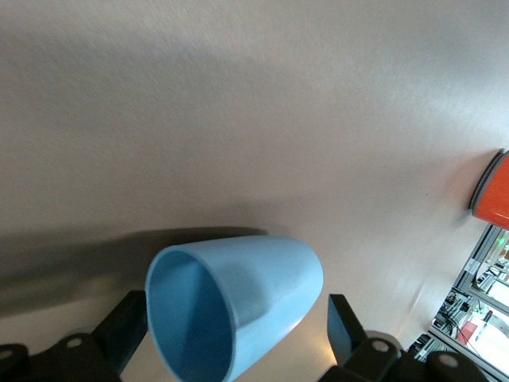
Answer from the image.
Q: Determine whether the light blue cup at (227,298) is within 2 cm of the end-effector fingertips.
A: Nope
